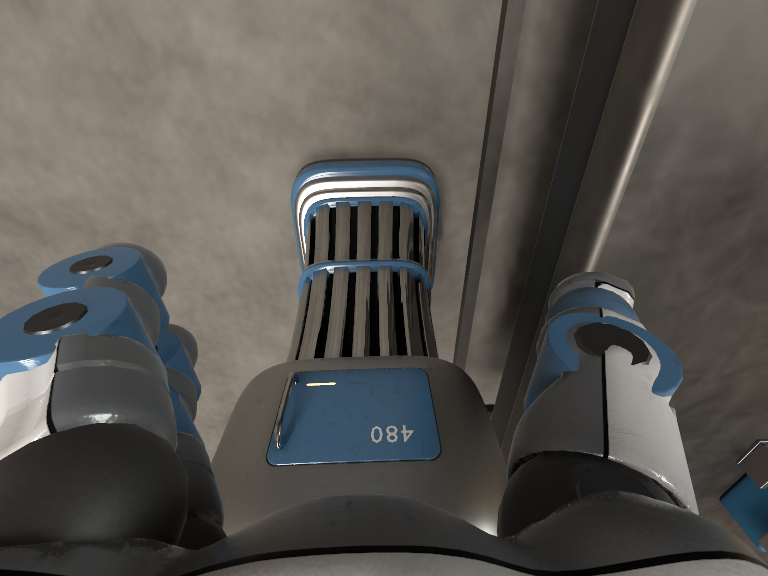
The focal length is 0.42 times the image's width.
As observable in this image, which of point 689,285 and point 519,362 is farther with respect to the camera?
point 519,362

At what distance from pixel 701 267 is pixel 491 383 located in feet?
4.845

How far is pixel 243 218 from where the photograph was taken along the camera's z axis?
1.209 meters

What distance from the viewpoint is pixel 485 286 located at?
140.3 cm

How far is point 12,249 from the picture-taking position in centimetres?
124.6

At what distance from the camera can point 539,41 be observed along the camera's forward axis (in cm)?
95.3

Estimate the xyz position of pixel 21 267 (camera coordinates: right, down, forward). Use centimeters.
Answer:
(-138.2, -7.8, 128.7)

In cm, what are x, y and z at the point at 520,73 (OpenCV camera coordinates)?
(40.2, -63.2, 99.4)

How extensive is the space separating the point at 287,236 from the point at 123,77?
635mm

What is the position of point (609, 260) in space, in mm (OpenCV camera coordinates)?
(236, -29, 354)

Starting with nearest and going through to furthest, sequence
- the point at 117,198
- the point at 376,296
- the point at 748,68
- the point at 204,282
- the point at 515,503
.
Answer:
1. the point at 515,503
2. the point at 748,68
3. the point at 376,296
4. the point at 117,198
5. the point at 204,282

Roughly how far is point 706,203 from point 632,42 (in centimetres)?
16.5

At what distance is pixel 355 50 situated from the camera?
3.121 ft

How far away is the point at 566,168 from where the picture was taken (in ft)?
1.329

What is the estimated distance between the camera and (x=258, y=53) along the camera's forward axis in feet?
3.110

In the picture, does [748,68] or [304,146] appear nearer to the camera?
[748,68]

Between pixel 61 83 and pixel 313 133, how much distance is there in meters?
0.719

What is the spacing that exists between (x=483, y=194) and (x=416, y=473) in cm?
81.5

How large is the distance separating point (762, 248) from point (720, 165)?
0.410 feet

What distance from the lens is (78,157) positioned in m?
1.081

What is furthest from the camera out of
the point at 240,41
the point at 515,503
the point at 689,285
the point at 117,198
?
the point at 117,198

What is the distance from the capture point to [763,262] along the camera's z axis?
0.361 metres
